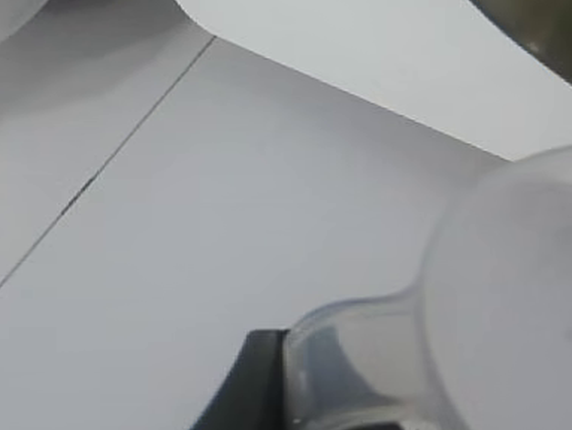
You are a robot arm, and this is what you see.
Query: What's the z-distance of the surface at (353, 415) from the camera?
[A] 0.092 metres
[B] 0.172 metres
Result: A
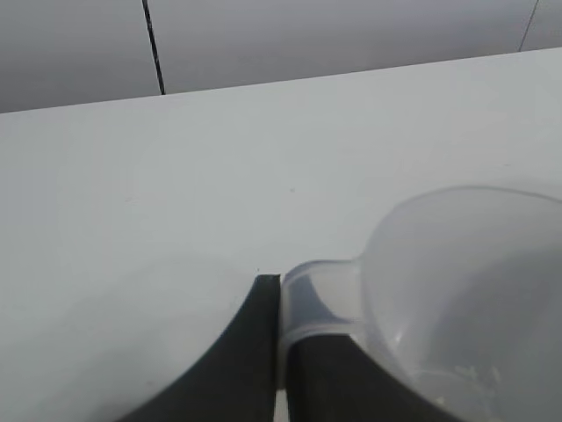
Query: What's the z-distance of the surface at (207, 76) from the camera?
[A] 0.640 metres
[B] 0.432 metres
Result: B
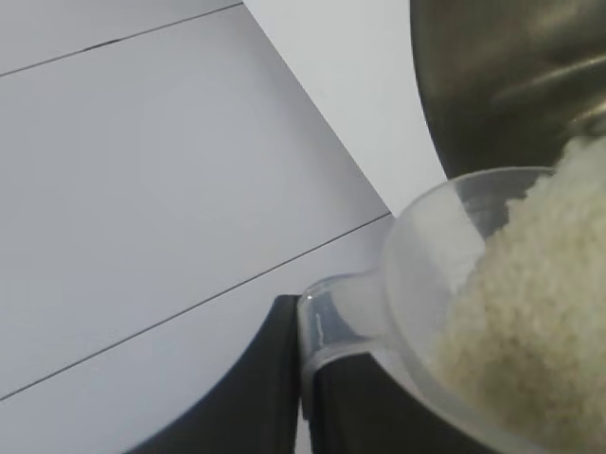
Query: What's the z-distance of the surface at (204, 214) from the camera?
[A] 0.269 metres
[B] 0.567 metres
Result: B
